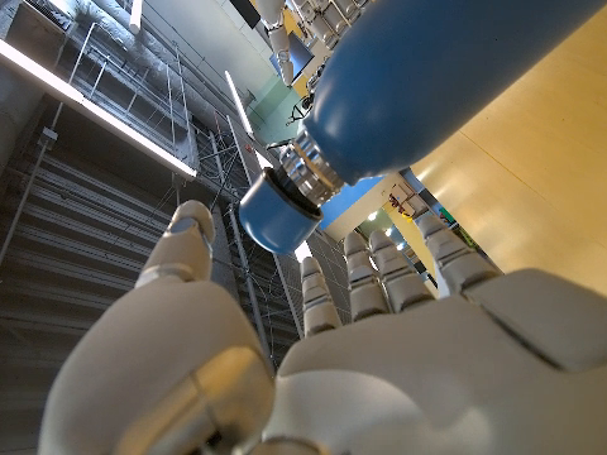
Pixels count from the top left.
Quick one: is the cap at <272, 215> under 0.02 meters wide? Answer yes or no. no
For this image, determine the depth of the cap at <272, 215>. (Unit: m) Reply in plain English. The distance from the camera to the cap at <272, 215> is 0.147 meters.
